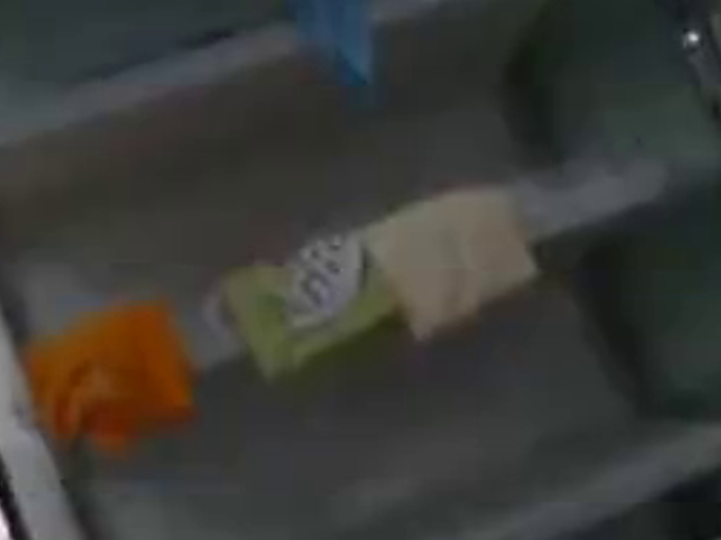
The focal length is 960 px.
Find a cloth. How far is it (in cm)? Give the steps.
Pixel: (451, 252)
Edge pixels: (392, 286), (518, 223)
Span in the image = √((518 − 392)² + (286 − 223)²) = 141 px
Actual span ≈ 18.7 cm
Distance = focal length × actual span ÷ span in the image = 960 × 18.7 ÷ 141 = 127.3 cm
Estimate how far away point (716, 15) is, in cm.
116.4
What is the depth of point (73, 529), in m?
1.482
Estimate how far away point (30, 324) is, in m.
1.505
